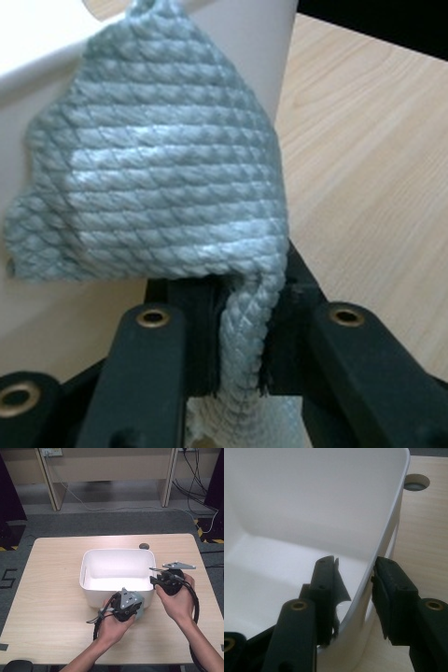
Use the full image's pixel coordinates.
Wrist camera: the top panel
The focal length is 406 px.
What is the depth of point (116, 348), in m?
0.063
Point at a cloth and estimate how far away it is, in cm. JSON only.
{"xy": [155, 176], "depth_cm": 7.4}
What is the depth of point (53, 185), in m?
0.073
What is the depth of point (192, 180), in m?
0.075
